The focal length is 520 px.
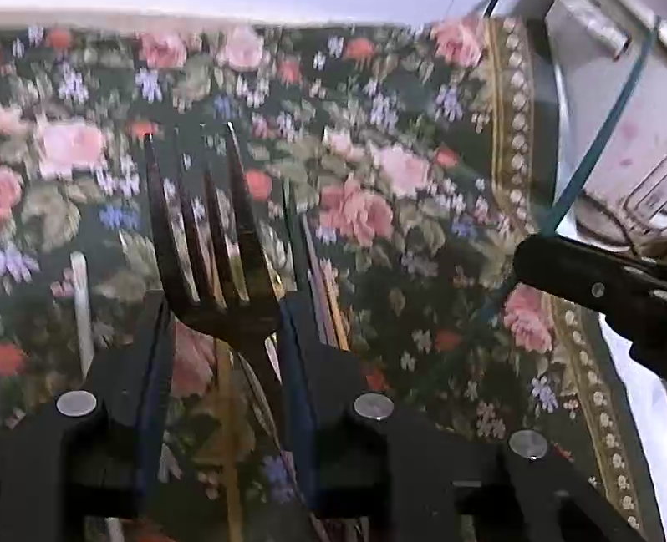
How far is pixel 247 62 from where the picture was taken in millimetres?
413

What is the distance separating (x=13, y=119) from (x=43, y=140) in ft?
0.112

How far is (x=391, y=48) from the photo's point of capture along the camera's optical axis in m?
0.411

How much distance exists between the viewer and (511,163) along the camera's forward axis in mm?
440

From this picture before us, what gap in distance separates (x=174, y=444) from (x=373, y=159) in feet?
0.897

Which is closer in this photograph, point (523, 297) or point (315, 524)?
point (315, 524)

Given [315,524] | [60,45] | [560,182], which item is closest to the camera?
[315,524]

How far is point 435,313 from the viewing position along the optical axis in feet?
1.116

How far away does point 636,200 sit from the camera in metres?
0.409

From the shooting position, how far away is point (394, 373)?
1.004 feet

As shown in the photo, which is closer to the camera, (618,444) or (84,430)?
(84,430)

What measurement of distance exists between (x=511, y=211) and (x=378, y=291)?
0.616 ft

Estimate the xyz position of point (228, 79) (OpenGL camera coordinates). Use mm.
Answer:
(-85, 158, -398)

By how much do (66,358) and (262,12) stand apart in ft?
1.078

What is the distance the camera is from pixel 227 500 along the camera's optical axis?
0.241 meters

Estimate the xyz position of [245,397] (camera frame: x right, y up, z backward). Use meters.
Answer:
(-0.046, -0.070, -0.274)

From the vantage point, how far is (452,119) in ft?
1.408

